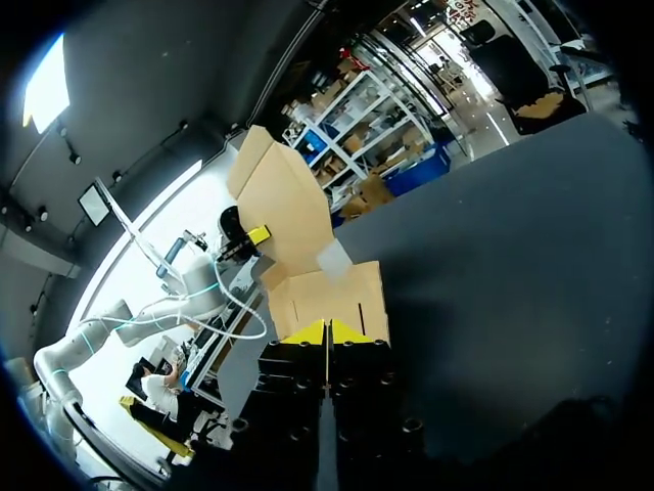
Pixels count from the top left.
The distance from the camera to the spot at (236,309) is 137.7cm.
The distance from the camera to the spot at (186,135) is 294.0cm.
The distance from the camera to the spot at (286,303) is 40.6cm.
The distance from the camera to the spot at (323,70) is 197.4cm.
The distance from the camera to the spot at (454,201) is 34.6cm.
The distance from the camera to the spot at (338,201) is 336.2cm.
